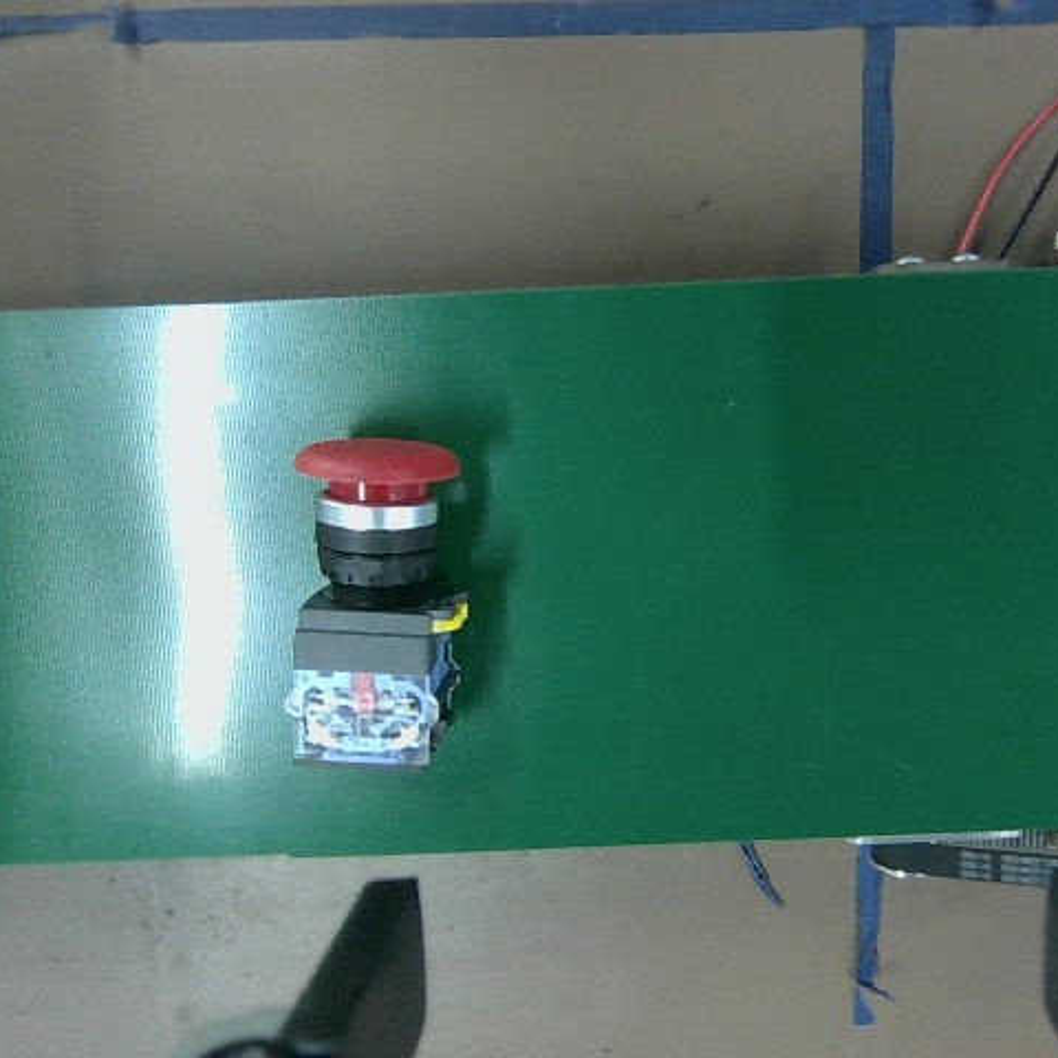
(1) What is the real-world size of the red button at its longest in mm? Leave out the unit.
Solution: 37
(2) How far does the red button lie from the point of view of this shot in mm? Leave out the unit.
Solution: 247
